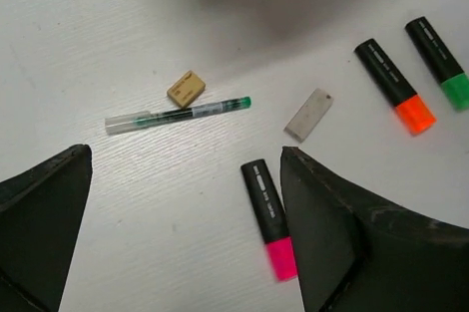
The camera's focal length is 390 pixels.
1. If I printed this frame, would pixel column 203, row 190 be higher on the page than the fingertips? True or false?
False.
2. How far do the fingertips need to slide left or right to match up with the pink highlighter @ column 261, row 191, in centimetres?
Approximately 6.2 centimetres right.
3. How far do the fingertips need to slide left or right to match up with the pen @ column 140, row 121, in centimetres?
Approximately 5.1 centimetres left.
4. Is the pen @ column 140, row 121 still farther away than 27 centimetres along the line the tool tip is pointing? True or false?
False
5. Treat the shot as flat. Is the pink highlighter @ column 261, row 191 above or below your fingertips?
In the shot, the pink highlighter @ column 261, row 191 is below the fingertips.
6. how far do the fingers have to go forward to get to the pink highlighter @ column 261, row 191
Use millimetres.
86 millimetres along the approach axis.
